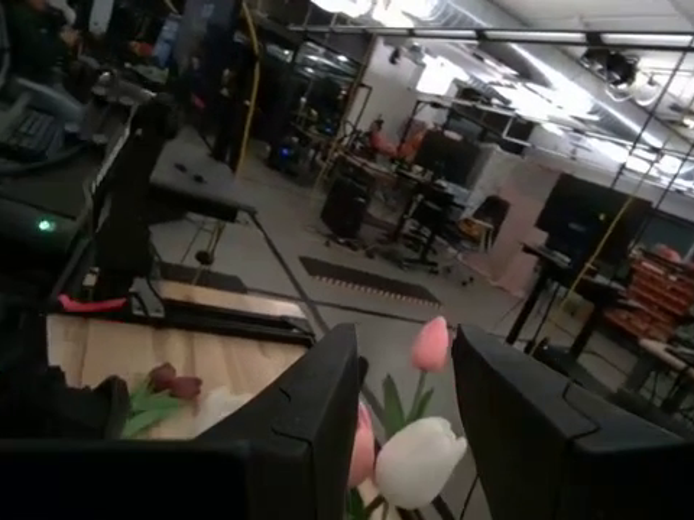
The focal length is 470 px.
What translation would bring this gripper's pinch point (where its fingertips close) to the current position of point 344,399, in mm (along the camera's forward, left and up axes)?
(-23, 15, -7)

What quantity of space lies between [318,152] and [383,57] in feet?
4.471

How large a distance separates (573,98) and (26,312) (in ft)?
18.938

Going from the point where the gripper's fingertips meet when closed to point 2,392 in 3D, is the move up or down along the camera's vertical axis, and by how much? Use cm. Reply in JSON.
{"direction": "down", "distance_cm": 7.3}

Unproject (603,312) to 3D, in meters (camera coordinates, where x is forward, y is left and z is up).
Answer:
(2.860, -1.606, -0.330)

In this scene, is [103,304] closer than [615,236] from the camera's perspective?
Yes

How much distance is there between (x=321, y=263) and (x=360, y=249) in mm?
912

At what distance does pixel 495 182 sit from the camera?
531.7 centimetres

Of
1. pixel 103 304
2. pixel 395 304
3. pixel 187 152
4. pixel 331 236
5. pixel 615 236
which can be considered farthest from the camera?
pixel 331 236

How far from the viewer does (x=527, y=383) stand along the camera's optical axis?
0.073 meters

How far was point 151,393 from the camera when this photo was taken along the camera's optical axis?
633mm

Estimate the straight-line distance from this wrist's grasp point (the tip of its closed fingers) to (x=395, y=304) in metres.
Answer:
3.699

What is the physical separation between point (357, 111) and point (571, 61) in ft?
7.935

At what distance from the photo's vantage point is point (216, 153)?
5.026 feet

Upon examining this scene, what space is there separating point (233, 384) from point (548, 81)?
5.466 m

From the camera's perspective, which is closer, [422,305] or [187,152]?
[187,152]

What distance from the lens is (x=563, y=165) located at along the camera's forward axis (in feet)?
16.873

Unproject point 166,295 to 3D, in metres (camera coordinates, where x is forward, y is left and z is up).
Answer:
(0.885, 0.335, -0.066)

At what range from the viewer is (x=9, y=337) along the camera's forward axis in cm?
31.6

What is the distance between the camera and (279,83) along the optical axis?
19.127 ft

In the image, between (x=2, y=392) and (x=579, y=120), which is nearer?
(x=2, y=392)

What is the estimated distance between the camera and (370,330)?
10.420 feet

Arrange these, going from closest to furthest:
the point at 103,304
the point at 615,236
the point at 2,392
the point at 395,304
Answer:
the point at 2,392 → the point at 103,304 → the point at 615,236 → the point at 395,304

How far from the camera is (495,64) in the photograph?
529.6 cm

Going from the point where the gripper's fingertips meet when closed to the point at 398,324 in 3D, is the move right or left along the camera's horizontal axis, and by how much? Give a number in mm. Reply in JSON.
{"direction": "right", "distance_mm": 365}

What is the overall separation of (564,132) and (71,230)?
5.657m

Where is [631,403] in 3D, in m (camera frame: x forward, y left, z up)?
(2.191, -1.370, -0.694)
